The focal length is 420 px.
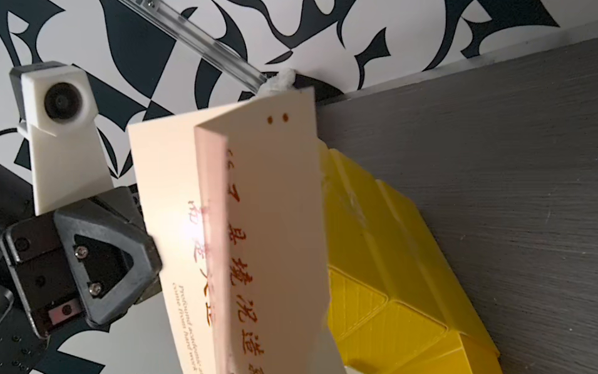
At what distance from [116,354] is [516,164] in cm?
75.7

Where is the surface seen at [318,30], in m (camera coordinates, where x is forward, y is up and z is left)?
(0.707, 0.234, -0.024)

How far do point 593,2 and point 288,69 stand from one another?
18.89 inches

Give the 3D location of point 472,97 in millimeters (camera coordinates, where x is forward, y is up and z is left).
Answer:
(577, 103, -212)

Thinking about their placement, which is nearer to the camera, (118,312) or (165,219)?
(165,219)

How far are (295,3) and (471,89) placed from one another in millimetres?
282

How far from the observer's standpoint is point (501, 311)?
425 mm

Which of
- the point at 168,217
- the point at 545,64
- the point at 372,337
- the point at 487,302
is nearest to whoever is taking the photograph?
the point at 168,217

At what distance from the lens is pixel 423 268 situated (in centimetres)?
41.7

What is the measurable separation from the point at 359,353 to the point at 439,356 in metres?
0.122

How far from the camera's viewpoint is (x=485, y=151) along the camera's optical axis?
52.2 centimetres

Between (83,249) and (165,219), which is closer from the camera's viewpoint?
(165,219)

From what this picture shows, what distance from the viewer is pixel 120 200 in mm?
231

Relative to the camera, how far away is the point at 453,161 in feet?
1.820

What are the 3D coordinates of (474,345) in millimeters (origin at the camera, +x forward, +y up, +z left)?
(381, -128, -147)

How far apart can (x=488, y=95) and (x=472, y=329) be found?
0.284m

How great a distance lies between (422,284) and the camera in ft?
1.270

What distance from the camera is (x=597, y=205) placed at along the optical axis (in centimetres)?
40.8

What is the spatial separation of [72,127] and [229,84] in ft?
2.342

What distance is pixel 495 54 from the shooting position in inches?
23.59

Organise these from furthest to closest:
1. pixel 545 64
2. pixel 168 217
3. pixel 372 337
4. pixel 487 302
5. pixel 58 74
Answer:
1. pixel 545 64
2. pixel 487 302
3. pixel 372 337
4. pixel 58 74
5. pixel 168 217

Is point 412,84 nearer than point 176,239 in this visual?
No

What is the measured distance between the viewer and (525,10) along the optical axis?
0.533m
